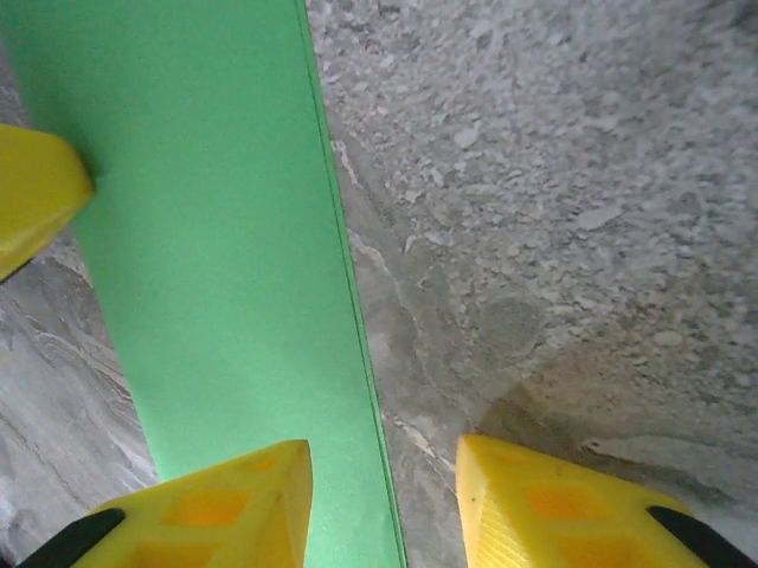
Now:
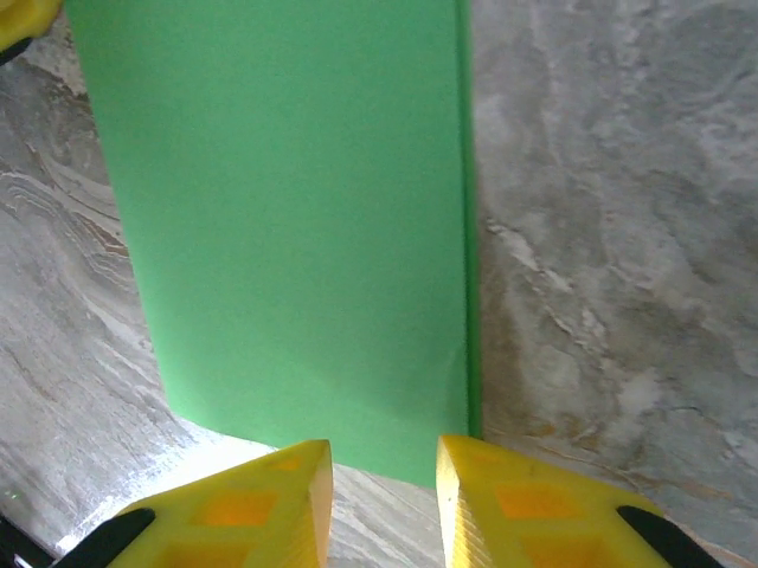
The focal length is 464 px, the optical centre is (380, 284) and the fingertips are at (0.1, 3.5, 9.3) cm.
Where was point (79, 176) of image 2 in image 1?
[98, 343]
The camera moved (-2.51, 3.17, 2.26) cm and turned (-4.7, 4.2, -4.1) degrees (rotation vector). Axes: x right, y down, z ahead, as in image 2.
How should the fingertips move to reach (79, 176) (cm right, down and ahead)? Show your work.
Same point in image 1: (98, 343)
Lens distortion: small
Without the rotation = (98, 343) rotated by (4.7, -4.2, 4.1) degrees = (49, 284)
Parallax in y = 284 − 176 = 108 px
Pixels from centre = 284 − 284 = 0 px
Depth = (focal length × move down − pixels from centre × move ahead) / parallax = (464 × 3.17 − 0 × 2.26) / 108 = (1470.88 − 0) / 108 = 1470.88 / 108 = 13.6 cm
Right of the camera = (x − centre x) × depth / focal length = (79 − 380) × 13.6 / 464 = -8.8 cm
Down from the camera = (y − centre y) × depth / focal length = (176 − 284) × 13.6 / 464 = -3.2 cm
Offset = (right, down, depth) − fingertips = (-8.8, -3.2, 13.6) − (0.1, 3.5, 9.3) = (-8.9, -6.7, 4.3) cm
If I closed now, would that point be between the fingertips? no
